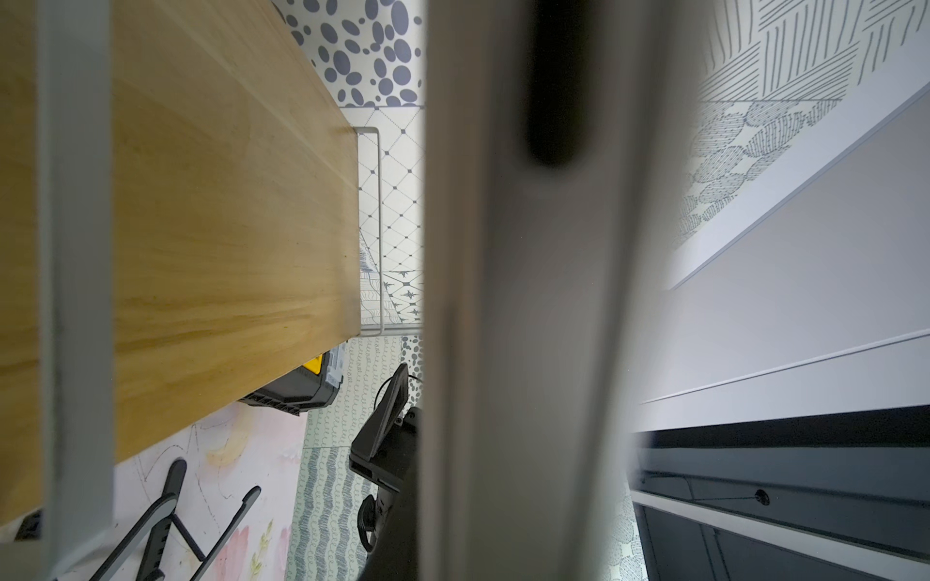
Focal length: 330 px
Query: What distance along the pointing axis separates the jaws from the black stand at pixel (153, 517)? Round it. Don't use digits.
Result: Five inches.
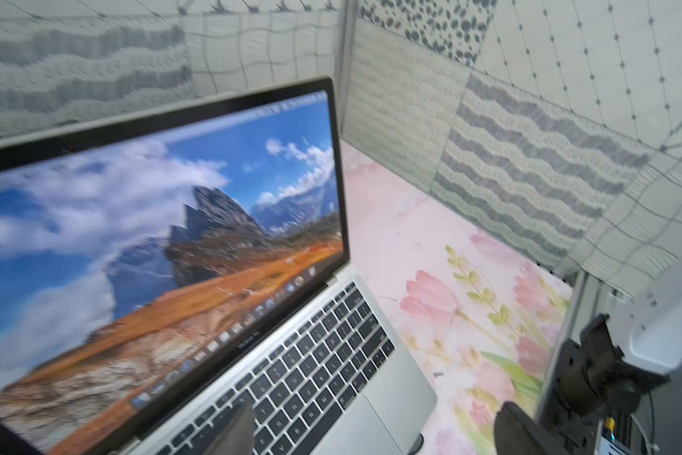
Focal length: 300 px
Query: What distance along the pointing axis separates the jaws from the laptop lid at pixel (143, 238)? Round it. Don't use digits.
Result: Five inches.
